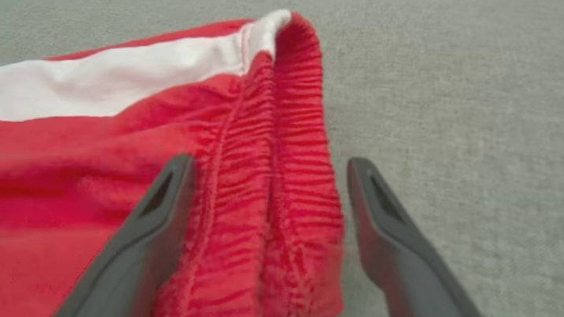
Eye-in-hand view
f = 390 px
> i need the depth for pixel (408, 302)
Somewhere near 7.1 centimeters.
> If you measured from the camera, would pixel (510, 314) or pixel (39, 147) be closer?
Going with pixel (510, 314).
> Find how much deeper pixel (354, 112) is than pixel (515, 173) in this image.
2.9 centimeters farther.
